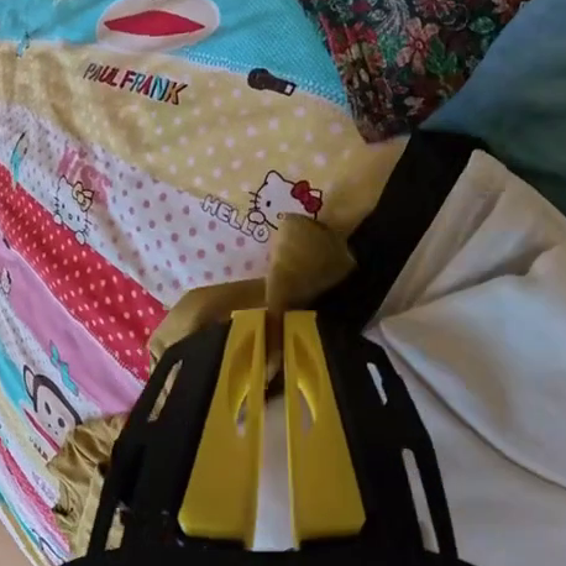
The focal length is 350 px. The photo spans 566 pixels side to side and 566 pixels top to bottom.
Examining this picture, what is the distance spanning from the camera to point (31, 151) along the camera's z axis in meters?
0.38

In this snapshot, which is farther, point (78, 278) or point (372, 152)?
point (78, 278)

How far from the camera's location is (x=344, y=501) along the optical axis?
0.06m

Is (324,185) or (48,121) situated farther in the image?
(48,121)

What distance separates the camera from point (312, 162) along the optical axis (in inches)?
9.23

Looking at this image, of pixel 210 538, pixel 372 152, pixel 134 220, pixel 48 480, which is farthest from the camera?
pixel 48 480

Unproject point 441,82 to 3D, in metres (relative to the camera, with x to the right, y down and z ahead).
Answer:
(0.095, -0.122, 0.179)

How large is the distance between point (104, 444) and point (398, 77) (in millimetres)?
508

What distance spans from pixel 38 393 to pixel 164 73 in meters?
0.50

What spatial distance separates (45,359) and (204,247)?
35.3 centimetres

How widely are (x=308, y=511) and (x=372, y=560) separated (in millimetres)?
17

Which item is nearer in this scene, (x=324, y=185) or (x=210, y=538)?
(x=210, y=538)

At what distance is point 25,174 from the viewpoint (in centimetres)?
39.2

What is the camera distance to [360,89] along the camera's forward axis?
199 mm

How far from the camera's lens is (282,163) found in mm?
243

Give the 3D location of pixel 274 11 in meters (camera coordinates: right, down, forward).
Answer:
(-0.004, -0.209, 0.224)

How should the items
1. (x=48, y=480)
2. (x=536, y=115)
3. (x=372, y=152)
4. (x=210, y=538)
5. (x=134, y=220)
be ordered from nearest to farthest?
(x=210, y=538)
(x=536, y=115)
(x=372, y=152)
(x=134, y=220)
(x=48, y=480)

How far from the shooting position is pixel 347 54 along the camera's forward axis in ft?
0.65

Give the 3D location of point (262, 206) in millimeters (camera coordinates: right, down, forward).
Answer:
(-15, -56, 254)

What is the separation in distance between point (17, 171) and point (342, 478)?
55.8 centimetres

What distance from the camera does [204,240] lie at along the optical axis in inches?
10.99

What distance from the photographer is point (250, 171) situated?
0.25 metres

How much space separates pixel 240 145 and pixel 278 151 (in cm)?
3.3
